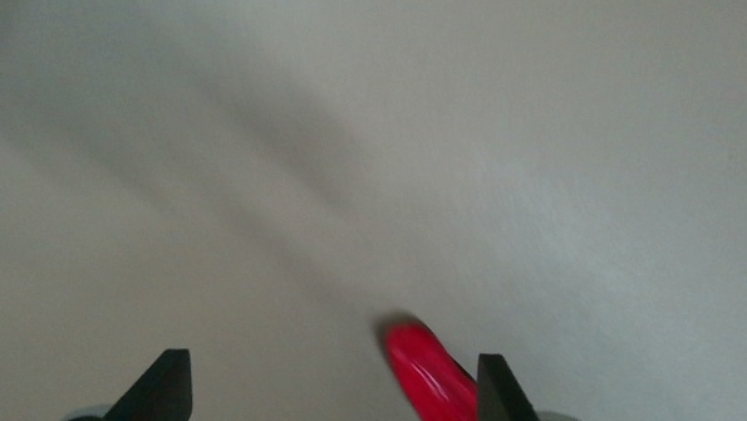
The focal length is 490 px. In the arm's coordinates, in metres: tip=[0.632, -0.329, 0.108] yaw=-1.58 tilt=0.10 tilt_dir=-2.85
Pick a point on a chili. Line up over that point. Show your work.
Chili: at (436, 395)
Spot straight below the gripper: (341, 272)
Error right in the picture ≈ 0.050 m
Error up in the picture ≈ -0.062 m
Picture right, in the arm's axes = (cos(yaw), sin(yaw)) = (cos(-1.58), sin(-1.58)) = (-0.009, -1.000)
Picture up, in the arm's axes = (-sin(yaw), cos(yaw)) = (1.000, -0.009)
Move = error right × picture right + error up × picture up = 0.050 × (-0.009, -1.000) + (-0.062) × (1.000, -0.009) = (-0.062, -0.049) m
Target = tip + move = (0.632, -0.329) + (-0.062, -0.049) = (0.570, -0.378) m
Length of the move = √((-0.062)² + (-0.049)²) = 0.079 m
Lined up already (within 0.02 m)? 0.079 ≥ 0.02, so no
